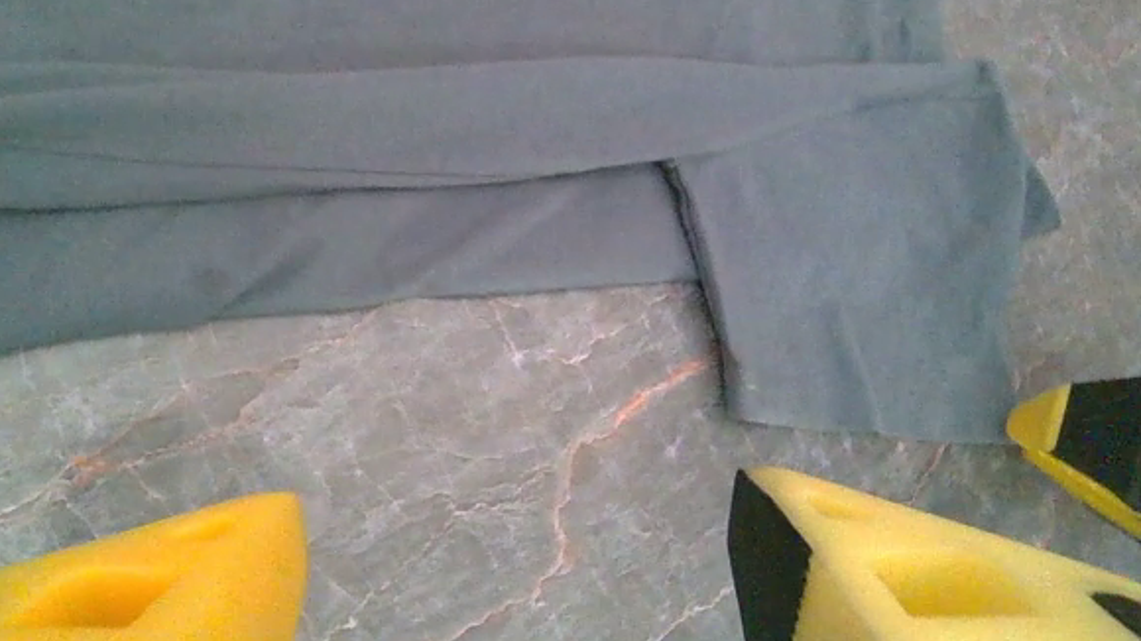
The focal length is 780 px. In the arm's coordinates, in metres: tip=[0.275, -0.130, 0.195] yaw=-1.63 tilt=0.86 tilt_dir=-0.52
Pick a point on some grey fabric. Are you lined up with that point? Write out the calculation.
Grey fabric: pixel (268, 32)
Where the gripper would land if it went straight down: (265, 477)
Offset right in the image ≈ -0.013 m
Offset up in the image ≈ 0.161 m
Image right, in the arm's axes = (cos(yaw), sin(yaw)) = (cos(-1.63), sin(-1.63)) = (-0.059, -0.998)
Image up, in the arm's axes = (-sin(yaw), cos(yaw)) = (0.998, -0.059)
Move = offset right × image right + offset up × image up = -0.013 × (-0.059, -0.998) + 0.161 × (0.998, -0.059) = (0.161, 0.003) m
Goal = tip + move = (0.275, -0.130) + (0.161, 0.003) = (0.436, -0.127) m
Length of the move = √(0.161² + 0.003²) = 0.161 m
Lined up (within 0.02 m)? 0.161 ≥ 0.02, so no
